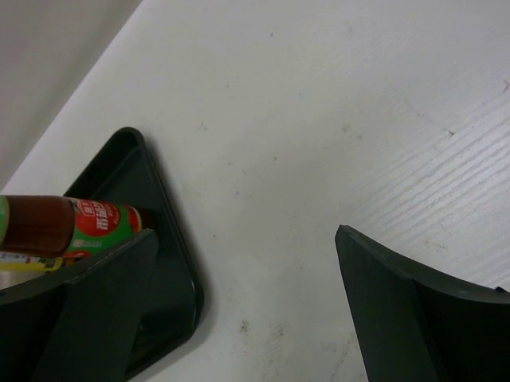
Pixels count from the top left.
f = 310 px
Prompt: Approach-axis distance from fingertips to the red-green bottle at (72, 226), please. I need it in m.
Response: About 0.064 m, forward only.

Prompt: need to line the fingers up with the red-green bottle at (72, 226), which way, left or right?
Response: Left, that's it.

